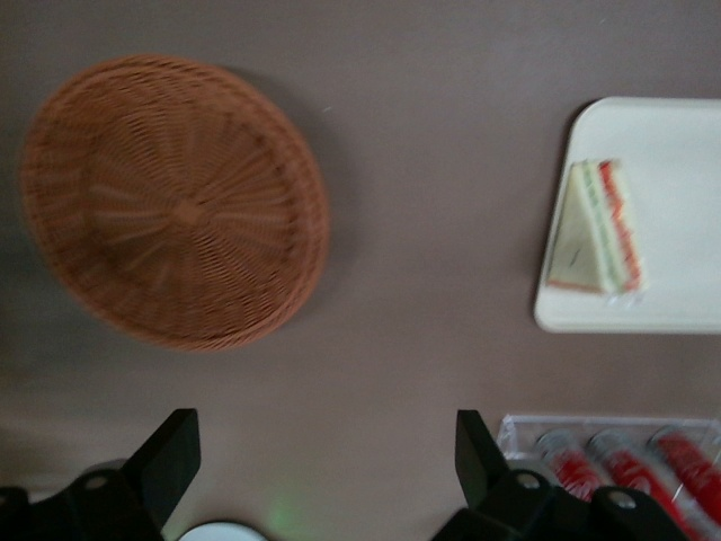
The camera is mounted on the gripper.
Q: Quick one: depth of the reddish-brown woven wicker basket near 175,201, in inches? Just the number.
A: 17.9
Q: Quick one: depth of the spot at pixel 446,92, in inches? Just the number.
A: 16.8
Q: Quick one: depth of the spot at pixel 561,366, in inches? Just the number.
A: 22.3
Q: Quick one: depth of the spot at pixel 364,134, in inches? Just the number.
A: 17.4
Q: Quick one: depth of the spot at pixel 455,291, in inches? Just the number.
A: 20.4
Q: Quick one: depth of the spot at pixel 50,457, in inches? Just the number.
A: 23.9
